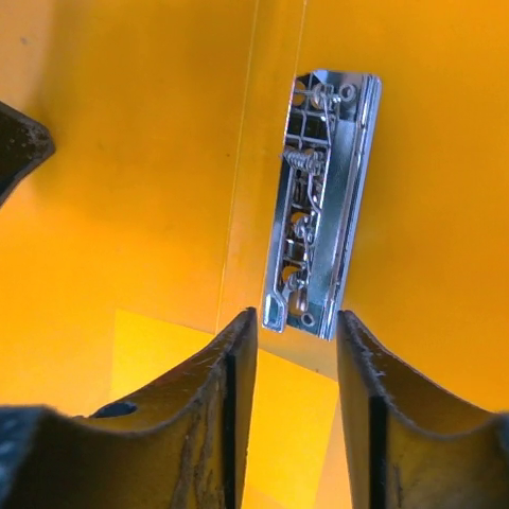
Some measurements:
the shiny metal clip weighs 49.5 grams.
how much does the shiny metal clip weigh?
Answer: the shiny metal clip weighs 49.5 grams.
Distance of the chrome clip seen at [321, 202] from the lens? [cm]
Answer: 16.9
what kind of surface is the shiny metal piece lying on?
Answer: a smooth orange-yellow surface
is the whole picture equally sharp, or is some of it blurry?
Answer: gripper fingers are a bit blurry up close
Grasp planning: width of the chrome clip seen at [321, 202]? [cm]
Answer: 3.1
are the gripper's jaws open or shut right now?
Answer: open
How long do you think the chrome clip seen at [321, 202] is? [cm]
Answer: 9.7
